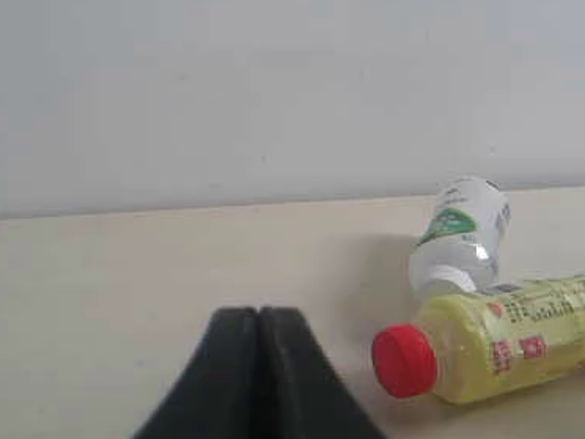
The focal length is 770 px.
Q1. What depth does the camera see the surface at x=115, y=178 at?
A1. 695 mm.

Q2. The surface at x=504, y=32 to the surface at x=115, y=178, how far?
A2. 396 mm.

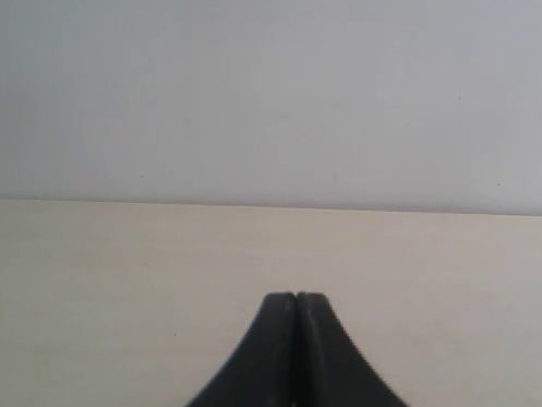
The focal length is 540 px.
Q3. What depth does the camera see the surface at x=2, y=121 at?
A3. 631 mm.

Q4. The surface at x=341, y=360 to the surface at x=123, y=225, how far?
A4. 575 mm.

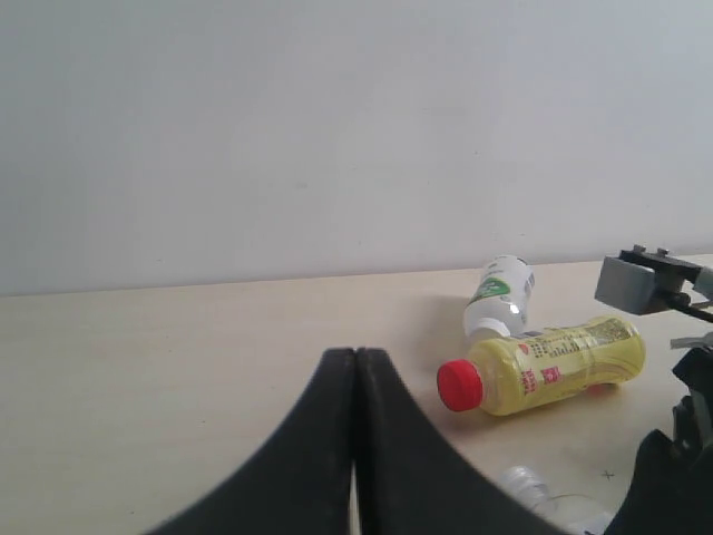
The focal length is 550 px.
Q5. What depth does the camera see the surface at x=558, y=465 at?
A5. 423 mm.

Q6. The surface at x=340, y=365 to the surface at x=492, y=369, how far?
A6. 372 mm.

